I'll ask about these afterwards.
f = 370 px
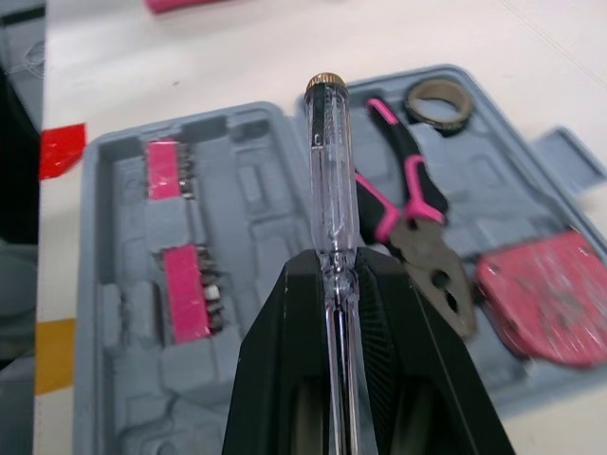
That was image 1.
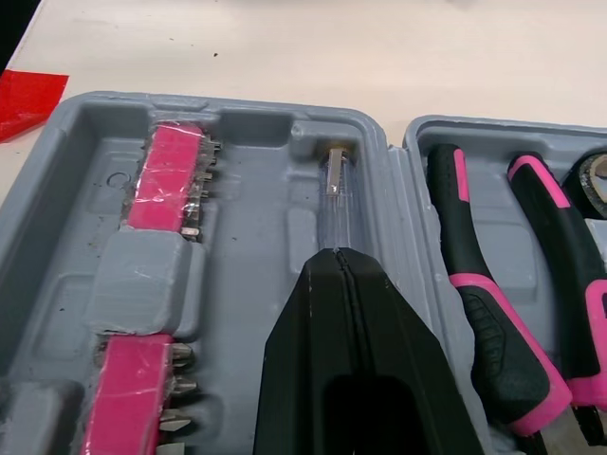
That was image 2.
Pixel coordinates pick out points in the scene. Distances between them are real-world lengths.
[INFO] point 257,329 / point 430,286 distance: 5.2 centimeters
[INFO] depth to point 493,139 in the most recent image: 14.3 centimeters
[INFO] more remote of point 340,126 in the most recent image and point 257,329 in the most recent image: point 340,126 in the most recent image
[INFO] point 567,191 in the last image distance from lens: 14.2 centimeters
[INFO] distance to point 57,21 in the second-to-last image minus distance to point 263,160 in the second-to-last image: 11.2 centimeters
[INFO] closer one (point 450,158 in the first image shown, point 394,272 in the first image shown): point 394,272 in the first image shown
